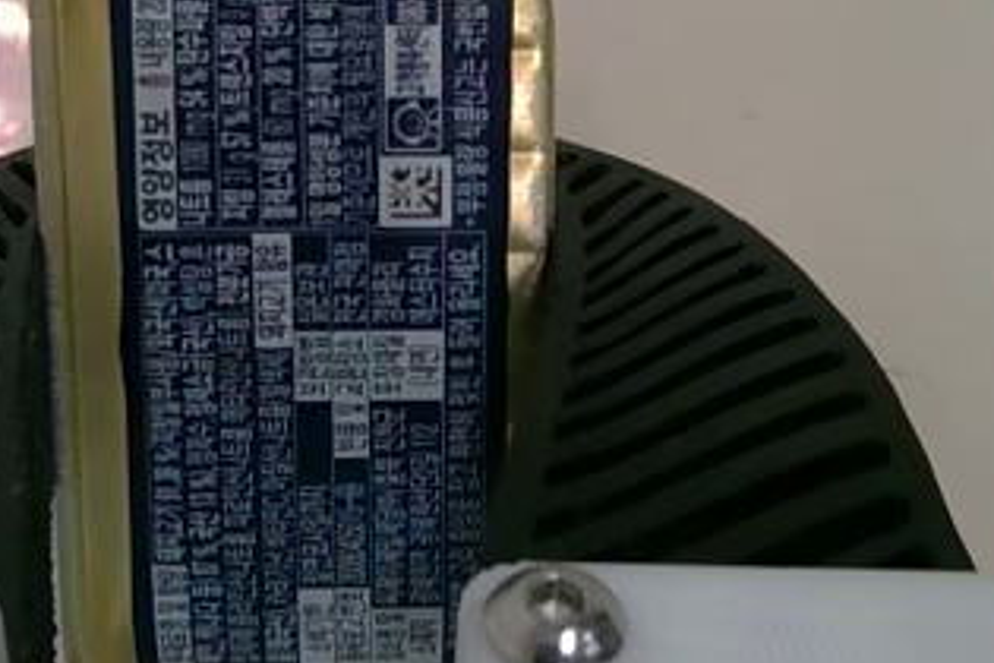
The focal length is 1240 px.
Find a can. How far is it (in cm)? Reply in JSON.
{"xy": [298, 26], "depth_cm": 11.1}
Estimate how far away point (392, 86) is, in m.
0.112
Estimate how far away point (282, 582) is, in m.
0.117
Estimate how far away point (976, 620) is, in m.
0.067
